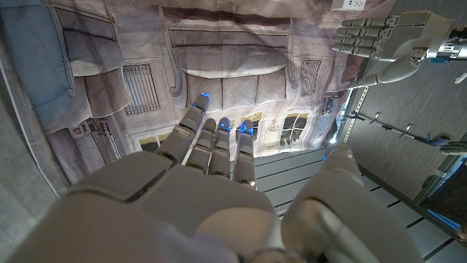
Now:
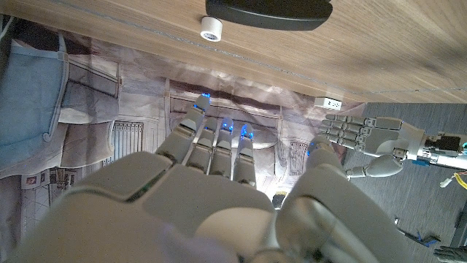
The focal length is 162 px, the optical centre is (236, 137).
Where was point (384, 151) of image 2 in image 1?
[403, 53]
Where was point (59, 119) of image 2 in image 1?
[73, 73]
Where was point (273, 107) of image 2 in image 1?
[283, 21]
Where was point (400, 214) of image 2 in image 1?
[415, 120]
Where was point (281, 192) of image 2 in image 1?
[292, 114]
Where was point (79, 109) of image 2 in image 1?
[87, 60]
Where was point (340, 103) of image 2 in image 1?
[364, 0]
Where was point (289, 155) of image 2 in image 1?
[300, 76]
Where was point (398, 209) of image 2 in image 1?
[414, 115]
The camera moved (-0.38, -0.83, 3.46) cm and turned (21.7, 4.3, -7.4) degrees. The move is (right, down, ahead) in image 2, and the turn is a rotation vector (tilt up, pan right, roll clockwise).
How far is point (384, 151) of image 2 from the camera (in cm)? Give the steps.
Match in image 1: (403, 53)
Lens distortion: small, but non-square pixels can throw off triangulation
Estimated depth ≈ 39.6 cm
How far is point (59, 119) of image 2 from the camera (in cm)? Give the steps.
Match in image 1: (73, 73)
Lens distortion: small, but non-square pixels can throw off triangulation
Estimated depth ≈ 58.9 cm
